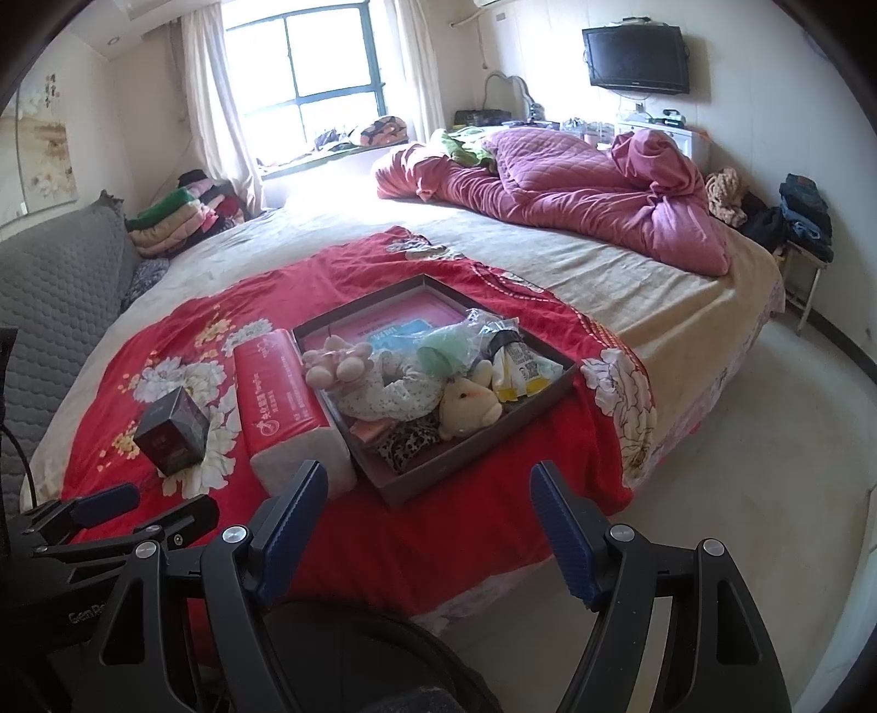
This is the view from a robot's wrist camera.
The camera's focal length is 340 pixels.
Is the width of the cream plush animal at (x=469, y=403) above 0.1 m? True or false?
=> false
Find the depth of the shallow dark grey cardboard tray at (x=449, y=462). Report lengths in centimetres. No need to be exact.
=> about 27 cm
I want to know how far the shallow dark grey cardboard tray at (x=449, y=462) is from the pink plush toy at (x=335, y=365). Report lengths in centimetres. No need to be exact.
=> about 12 cm
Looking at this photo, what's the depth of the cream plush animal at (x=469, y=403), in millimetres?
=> about 276 mm
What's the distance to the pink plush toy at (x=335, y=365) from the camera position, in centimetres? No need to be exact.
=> about 27 cm
